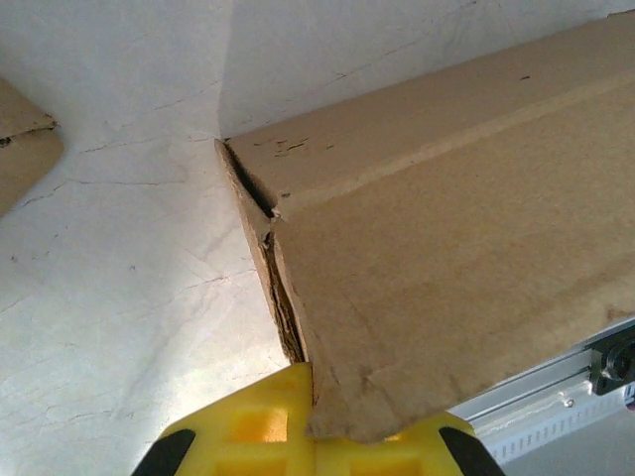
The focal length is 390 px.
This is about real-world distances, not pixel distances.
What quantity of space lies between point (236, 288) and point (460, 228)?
185 millimetres

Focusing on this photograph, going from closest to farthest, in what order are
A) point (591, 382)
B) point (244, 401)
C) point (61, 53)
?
point (244, 401), point (61, 53), point (591, 382)

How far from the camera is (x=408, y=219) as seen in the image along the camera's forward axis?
110 mm

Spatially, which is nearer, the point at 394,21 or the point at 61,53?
the point at 61,53

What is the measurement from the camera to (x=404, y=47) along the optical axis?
0.782 feet

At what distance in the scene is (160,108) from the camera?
212 mm

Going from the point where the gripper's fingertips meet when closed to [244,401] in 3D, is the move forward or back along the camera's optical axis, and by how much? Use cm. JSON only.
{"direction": "back", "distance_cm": 2.1}

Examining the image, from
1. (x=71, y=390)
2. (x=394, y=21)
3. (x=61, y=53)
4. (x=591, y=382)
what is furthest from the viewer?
(x=591, y=382)

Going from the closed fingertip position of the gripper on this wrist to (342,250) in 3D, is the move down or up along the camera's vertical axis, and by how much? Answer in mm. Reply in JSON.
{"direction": "up", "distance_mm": 32}

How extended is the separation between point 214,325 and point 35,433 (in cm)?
13.7

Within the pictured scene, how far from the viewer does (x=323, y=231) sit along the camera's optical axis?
0.11 metres

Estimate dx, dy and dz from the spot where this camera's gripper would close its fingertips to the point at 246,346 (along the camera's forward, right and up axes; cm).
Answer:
(18.7, -4.8, -4.2)

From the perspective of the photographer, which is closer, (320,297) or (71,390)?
(320,297)

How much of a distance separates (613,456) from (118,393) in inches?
23.96

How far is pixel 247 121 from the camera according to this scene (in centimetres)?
22.7

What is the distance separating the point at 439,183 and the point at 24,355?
26.0 centimetres

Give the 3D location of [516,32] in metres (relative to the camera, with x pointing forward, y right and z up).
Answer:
(0.256, 0.136, 0.138)

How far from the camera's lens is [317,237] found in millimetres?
112

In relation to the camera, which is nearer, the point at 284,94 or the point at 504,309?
the point at 504,309

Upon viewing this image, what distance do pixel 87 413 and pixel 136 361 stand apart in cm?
5.0

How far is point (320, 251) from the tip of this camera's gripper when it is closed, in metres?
0.04

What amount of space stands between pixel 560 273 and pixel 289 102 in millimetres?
182

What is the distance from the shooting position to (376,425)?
6.6 centimetres

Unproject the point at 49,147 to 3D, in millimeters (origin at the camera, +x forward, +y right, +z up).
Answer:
(185, -126, 44)

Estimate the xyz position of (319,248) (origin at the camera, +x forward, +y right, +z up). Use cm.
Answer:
(10.8, 0.2, -0.3)

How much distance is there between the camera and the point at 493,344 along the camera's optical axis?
3.01 inches

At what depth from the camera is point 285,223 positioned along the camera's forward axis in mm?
121
